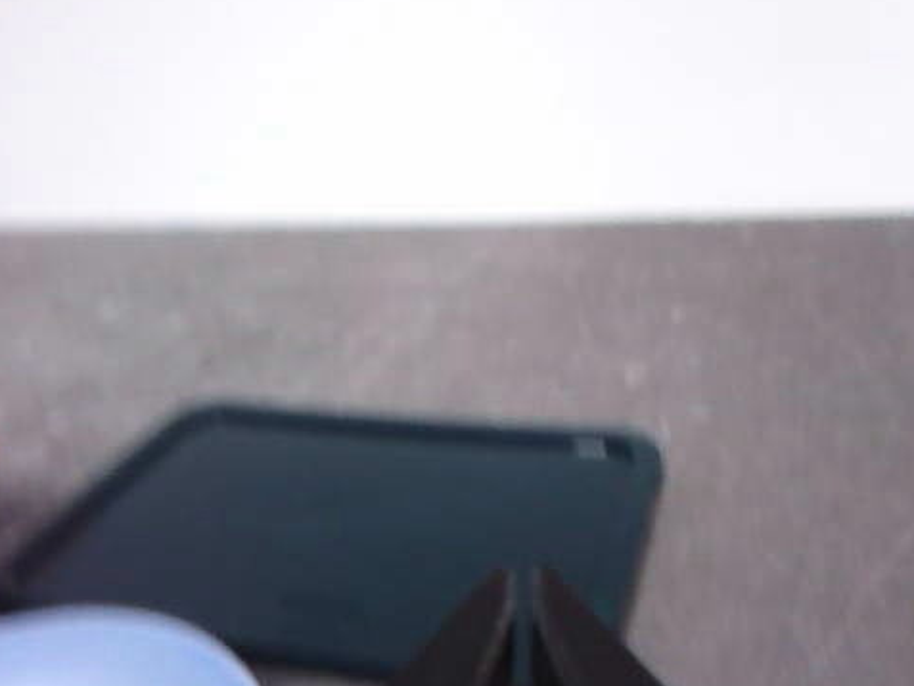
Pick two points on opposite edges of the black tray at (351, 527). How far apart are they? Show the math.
True span ≈ 26.6 cm
Opposite edges: (45, 526), (643, 563)
Span in pixels = √((643 − 45)² + (563 − 526)²) = 599 px
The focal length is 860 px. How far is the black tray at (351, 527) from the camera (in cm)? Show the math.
Depth = focal length × true span ÷ span in pixels = 860 × 26.6 ÷ 599 = 38.2 cm
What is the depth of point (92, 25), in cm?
77.0
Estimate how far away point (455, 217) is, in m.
0.771
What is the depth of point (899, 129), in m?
0.650
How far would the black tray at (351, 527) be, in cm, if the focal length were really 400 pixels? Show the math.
Depth = focal length × true span ÷ span in pixels = 400 × 26.6 ÷ 599 = 17.8 cm
